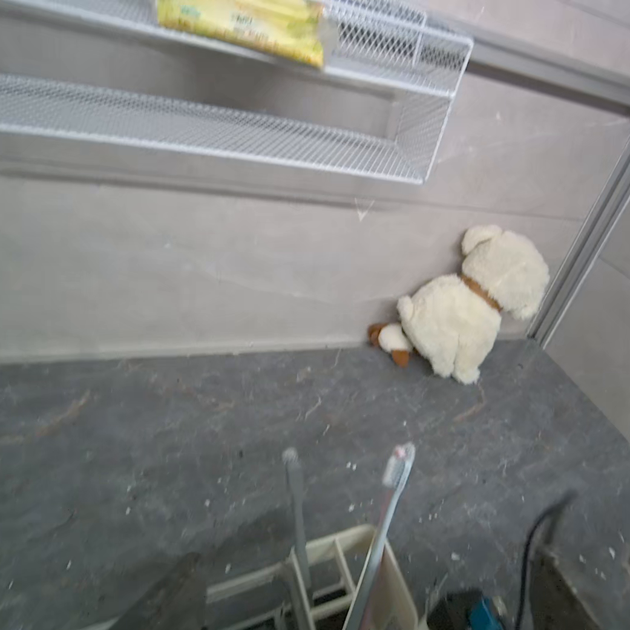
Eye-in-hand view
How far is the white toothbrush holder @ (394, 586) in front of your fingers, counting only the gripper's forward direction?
around 5.3 in
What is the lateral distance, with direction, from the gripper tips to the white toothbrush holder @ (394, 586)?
0.7 in to the right
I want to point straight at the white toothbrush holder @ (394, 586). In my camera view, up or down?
down
